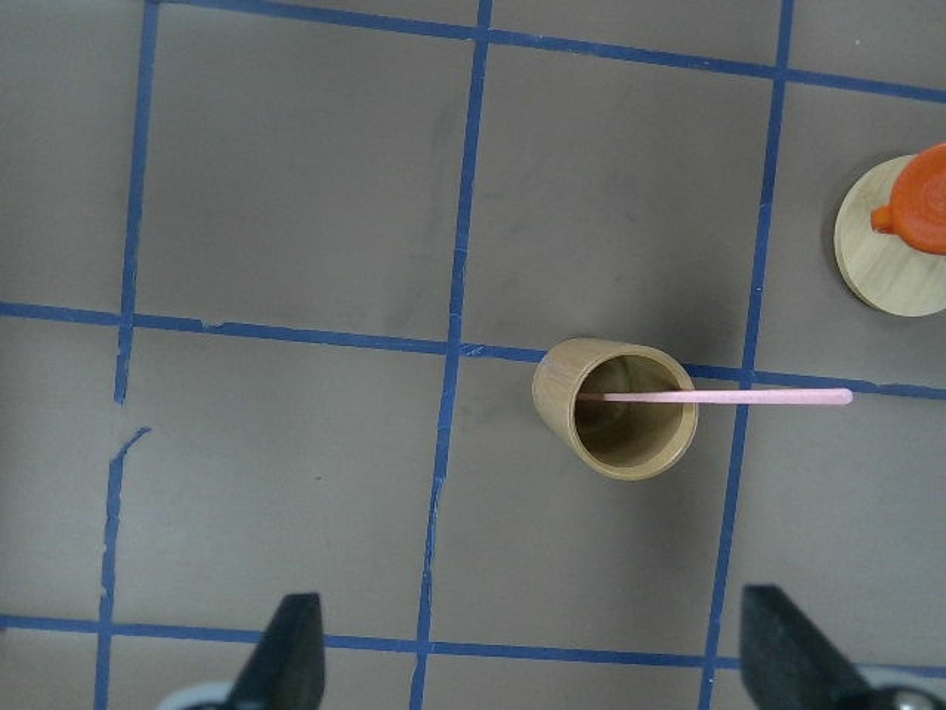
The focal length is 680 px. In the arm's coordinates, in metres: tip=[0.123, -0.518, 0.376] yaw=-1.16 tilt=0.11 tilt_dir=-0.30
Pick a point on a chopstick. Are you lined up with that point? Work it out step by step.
Chopstick: at (739, 398)
Where the gripper would land: (459, 424)
Error right in the image ≈ 0.151 m
Error up in the image ≈ 0.029 m
Image right, in the arm's axes = (cos(yaw), sin(yaw)) = (cos(-1.16), sin(-1.16)) = (0.399, -0.917)
Image up, in the arm's axes = (-sin(yaw), cos(yaw)) = (0.917, 0.399)
Move = error right * image right + error up * image up = 0.151 * (0.399, -0.917) + 0.029 * (0.917, 0.399) = (0.087, -0.127) m
Goal = tip + move = (0.123, -0.518) + (0.087, -0.127) = (0.210, -0.645) m
Distance to move = sqrt(0.087^2 + (-0.127)^2) = 0.154 m
Lined up (within 0.02 m)? 0.154 >= 0.02, so no
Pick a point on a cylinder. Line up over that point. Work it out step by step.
Cylinder: at (615, 411)
Where the gripper would land: (459, 424)
Error right in the image ≈ 0.121 m
Error up in the image ≈ 0.008 m
Image right, in the arm's axes = (cos(yaw), sin(yaw)) = (cos(-1.16), sin(-1.16)) = (0.399, -0.917)
Image up, in the arm's axes = (-sin(yaw), cos(yaw)) = (0.917, 0.399)
Move = error right * image right + error up * image up = 0.121 * (0.399, -0.917) + 0.008 * (0.917, 0.399) = (0.056, -0.108) m
Goal = tip + move = (0.123, -0.518) + (0.056, -0.108) = (0.179, -0.626) m
Distance to move = sqrt(0.056^2 + (-0.108)^2) = 0.122 m
Lined up before moving (within 0.02 m)? 0.122 >= 0.02, so no
